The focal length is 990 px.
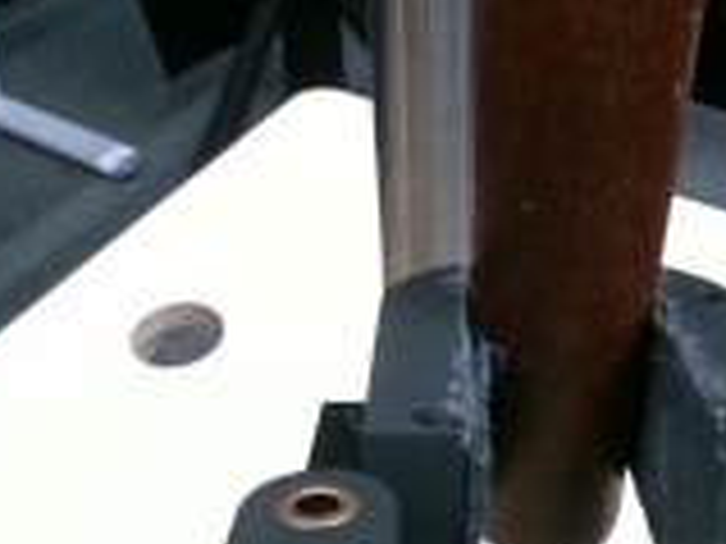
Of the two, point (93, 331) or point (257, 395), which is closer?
point (257, 395)

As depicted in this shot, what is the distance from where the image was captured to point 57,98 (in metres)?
2.119

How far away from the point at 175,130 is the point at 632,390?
197.8 centimetres

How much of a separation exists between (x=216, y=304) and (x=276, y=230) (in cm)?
7.0

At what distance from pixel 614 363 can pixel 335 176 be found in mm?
576

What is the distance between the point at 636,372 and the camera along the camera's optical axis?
9.3cm

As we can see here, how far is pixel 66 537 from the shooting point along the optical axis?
1.515ft

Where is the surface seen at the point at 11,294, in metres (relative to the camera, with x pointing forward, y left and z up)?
(1.672, 0.564, -0.038)

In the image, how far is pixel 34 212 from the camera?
1.835 m

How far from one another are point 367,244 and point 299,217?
52 mm

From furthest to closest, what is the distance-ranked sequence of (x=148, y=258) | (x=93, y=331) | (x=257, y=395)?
(x=148, y=258), (x=93, y=331), (x=257, y=395)

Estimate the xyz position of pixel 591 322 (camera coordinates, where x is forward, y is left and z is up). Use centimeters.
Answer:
(8.7, -2.1, -0.4)

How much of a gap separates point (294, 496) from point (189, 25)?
5.843 ft

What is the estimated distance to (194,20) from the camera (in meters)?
1.765

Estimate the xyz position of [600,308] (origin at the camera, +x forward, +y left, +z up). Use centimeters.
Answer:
(8.6, -2.1, -0.3)

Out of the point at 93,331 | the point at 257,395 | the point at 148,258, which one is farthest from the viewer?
the point at 148,258

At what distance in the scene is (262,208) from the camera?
2.098 ft

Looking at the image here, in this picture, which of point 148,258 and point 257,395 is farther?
point 148,258

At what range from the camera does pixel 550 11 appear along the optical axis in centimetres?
7.2

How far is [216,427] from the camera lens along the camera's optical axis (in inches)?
19.88

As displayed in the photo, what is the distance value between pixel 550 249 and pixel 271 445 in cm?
42.2

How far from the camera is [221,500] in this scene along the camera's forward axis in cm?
47.1
